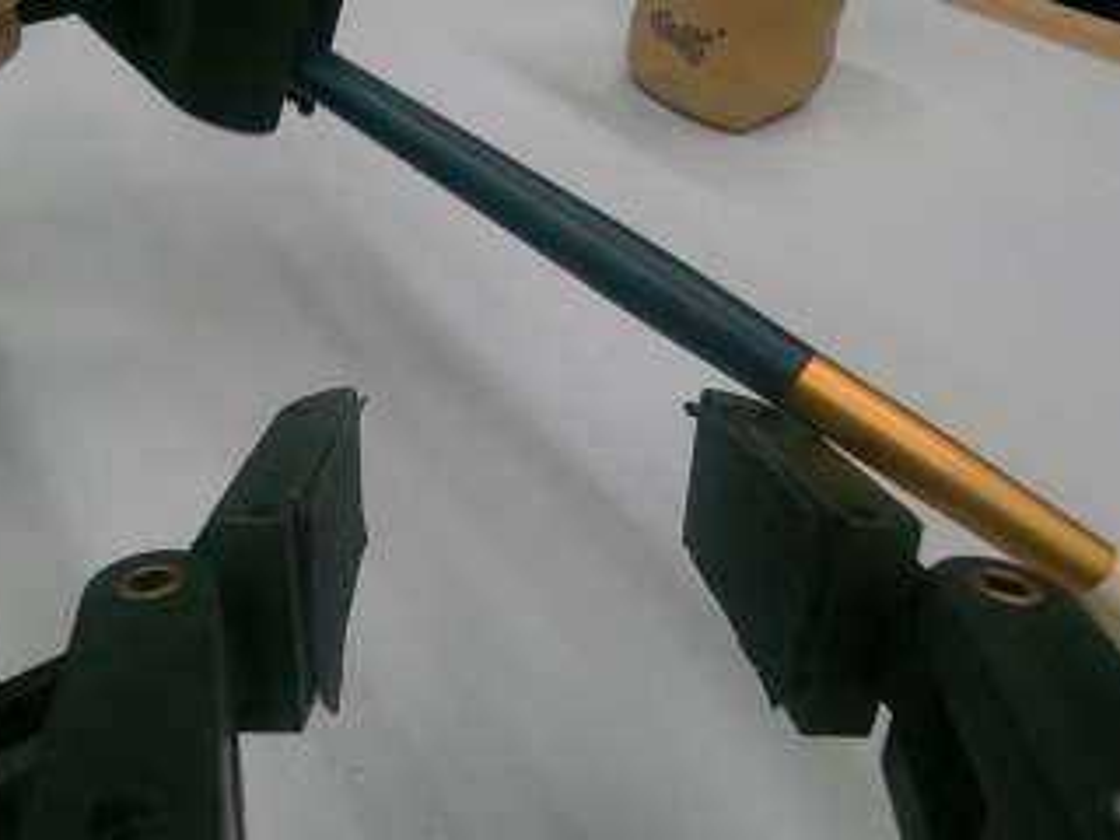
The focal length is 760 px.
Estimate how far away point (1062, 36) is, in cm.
40.3
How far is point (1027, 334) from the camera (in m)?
0.24
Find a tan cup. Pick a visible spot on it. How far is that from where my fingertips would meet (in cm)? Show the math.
Where the fingertips would meet: pixel (520, 464), depth ≈ 11.2 cm
Tan cup: pixel (726, 57), depth ≈ 29.3 cm
Ahead = object depth − fingertip depth = 29.3 − 11.2 = 18.1 cm
Right of the fingertips ≈ 9.4 cm
Down from the fingertips ≈ -14.7 cm
Distance = √(ahead² + right² + down²) = √(18.1² + 9.4² + (-14.7)²) = 25.1 cm
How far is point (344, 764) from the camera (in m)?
0.16
